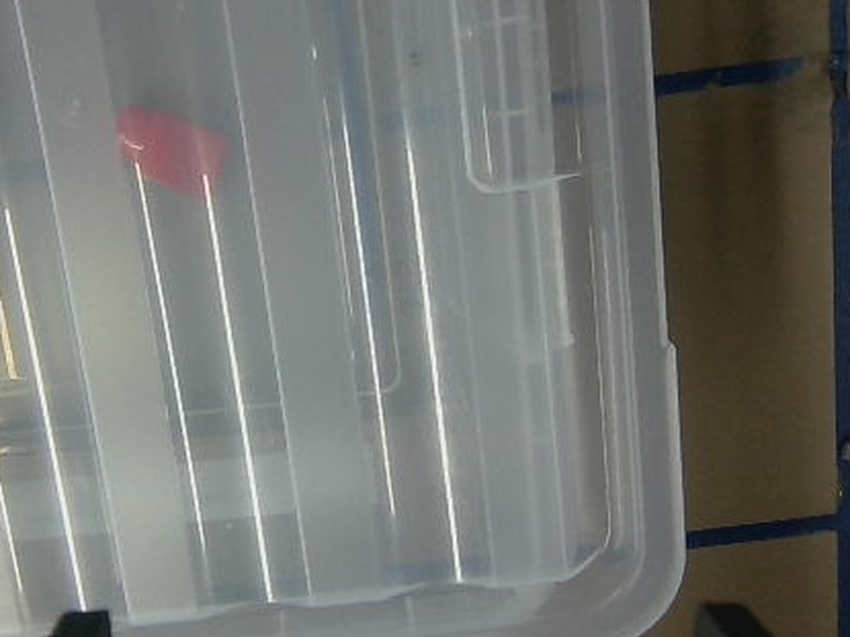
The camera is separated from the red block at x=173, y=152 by 37.3 cm.
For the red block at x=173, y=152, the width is 2.6 cm.
